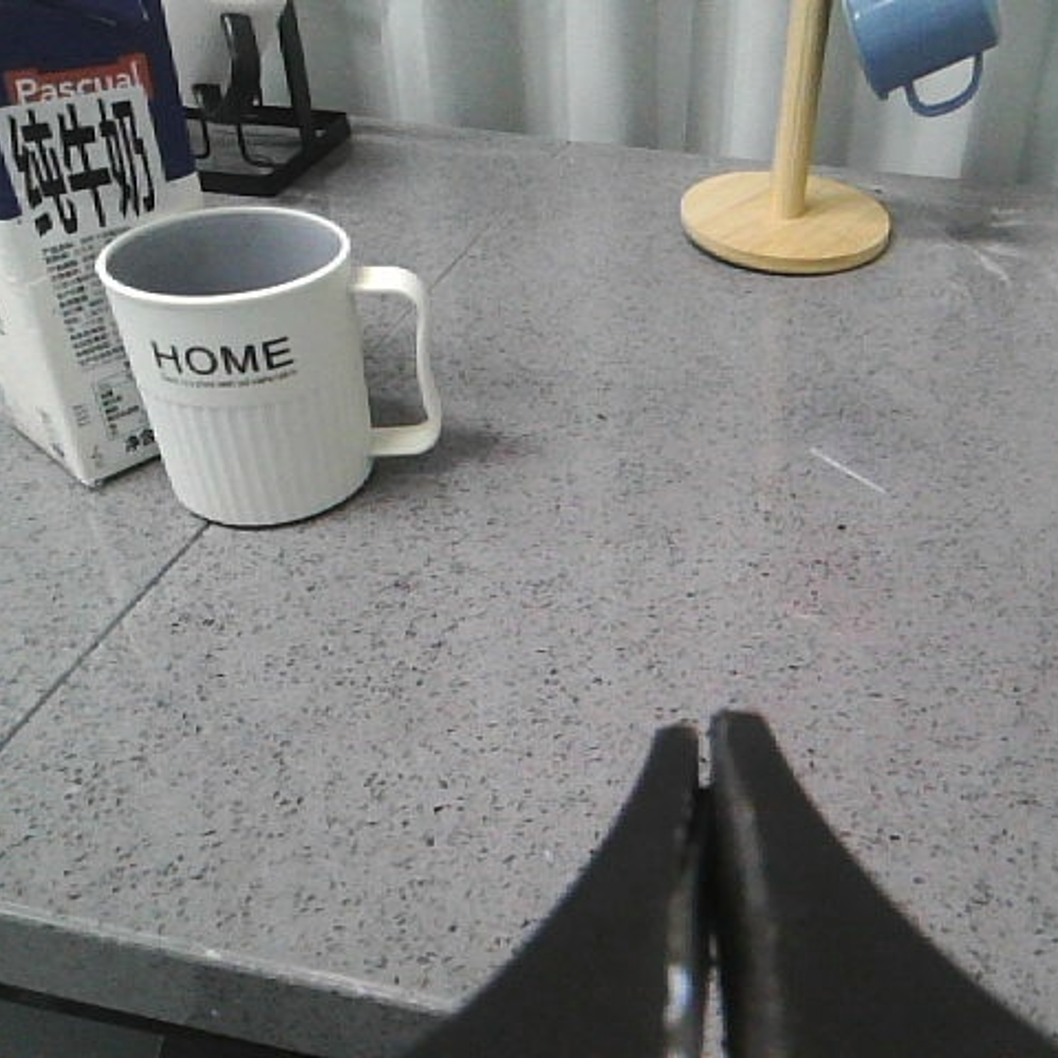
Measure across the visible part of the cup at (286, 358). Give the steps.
Real size ≈ 11.6 cm
Opposite edges: (234, 205), (337, 503)
Apparent size = √((337 − 234)² + (503 − 205)²) = 315 px
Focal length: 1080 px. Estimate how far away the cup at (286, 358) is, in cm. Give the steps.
Depth = focal length × real size / apparent size = 1080 × 11.6 / 315 = 39.8 cm
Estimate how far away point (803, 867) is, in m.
0.083
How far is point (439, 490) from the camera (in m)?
0.438
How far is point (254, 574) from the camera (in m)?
0.394
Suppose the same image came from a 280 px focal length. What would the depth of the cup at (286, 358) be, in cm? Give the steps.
Depth = focal length × real size / apparent size = 280 × 11.6 / 315 = 10.3 cm
